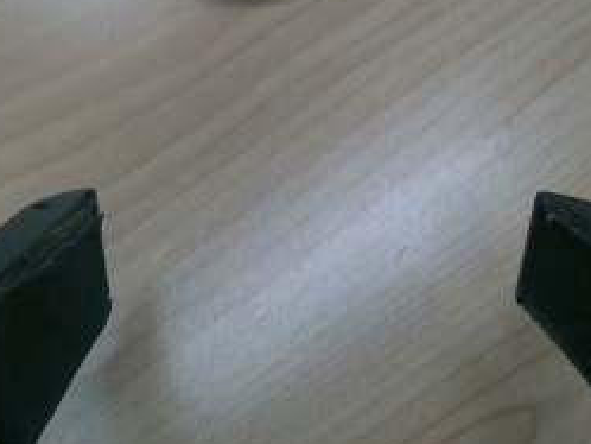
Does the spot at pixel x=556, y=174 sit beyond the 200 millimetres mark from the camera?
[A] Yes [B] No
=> [B]
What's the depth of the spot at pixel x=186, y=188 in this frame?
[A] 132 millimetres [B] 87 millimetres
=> [A]
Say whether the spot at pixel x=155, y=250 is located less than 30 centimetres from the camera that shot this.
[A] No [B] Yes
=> [B]
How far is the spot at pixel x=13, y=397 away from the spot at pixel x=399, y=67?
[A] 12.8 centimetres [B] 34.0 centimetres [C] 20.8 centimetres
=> [A]
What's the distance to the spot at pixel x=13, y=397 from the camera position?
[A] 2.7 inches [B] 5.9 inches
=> [A]
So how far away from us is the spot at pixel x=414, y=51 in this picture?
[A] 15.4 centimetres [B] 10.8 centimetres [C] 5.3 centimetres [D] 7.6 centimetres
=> [A]
